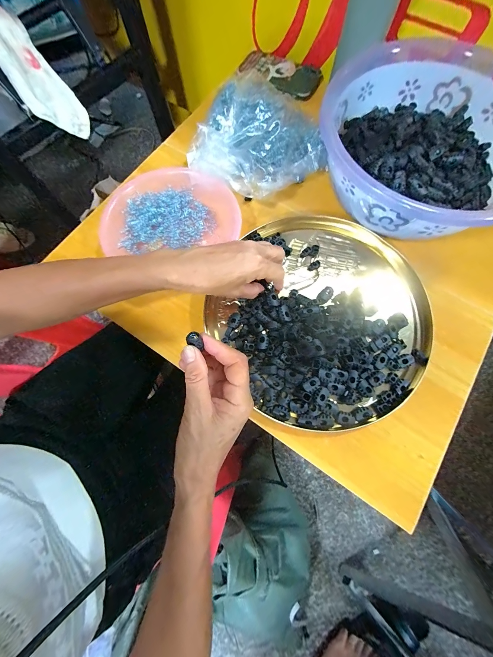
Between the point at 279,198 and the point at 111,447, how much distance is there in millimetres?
511

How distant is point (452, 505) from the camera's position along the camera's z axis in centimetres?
69.3

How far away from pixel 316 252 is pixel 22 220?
1.070 metres

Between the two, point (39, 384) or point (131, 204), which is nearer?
point (131, 204)

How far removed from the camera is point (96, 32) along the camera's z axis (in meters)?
0.610

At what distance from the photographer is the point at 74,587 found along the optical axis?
215 mm

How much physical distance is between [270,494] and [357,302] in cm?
56.4

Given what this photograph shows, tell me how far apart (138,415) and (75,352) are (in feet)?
0.547

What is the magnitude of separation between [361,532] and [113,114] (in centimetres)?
196.7

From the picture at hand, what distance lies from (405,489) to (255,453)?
0.481 meters

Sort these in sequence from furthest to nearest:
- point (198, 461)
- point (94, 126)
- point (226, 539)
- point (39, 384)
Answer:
point (94, 126)
point (226, 539)
point (39, 384)
point (198, 461)

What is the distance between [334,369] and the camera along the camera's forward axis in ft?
0.960

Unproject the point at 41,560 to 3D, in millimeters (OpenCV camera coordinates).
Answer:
(-173, 196, 196)

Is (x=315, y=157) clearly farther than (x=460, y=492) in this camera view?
No

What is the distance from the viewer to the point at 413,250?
1.101ft

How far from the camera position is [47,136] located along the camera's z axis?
1067 mm

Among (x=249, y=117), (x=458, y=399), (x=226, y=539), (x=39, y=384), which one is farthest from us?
(x=226, y=539)

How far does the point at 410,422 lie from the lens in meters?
0.283

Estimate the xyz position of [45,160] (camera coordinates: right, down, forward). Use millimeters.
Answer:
(-985, -821, 1136)

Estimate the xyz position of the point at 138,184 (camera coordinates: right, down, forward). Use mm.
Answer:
(-165, -220, 355)

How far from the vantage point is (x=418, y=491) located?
0.264 metres

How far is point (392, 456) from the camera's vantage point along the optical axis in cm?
27.6

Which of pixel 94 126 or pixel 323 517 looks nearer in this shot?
pixel 323 517
